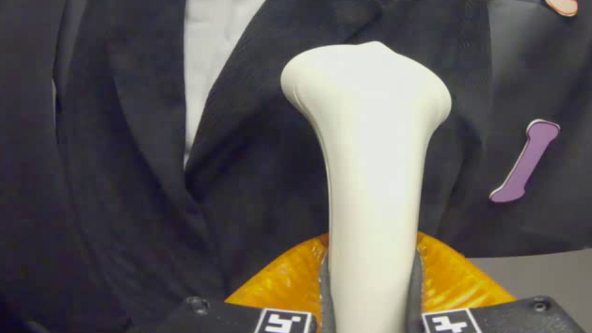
The 3D distance between the spot at (x=486, y=21) and the black jacket at pixel (x=293, y=143) comes to 19.2 centimetres.
Comparing the steamer at pixel (x=367, y=163) and the white shirt at pixel (x=221, y=22), the more distant object is the white shirt.
The straight-line distance between the white shirt at pixel (x=221, y=22) and the steamer at pixel (x=367, y=163) is 16.3 centimetres.
Looking at the black jacket at pixel (x=293, y=143) and the spot at (x=327, y=112), the one further back is the black jacket at pixel (x=293, y=143).
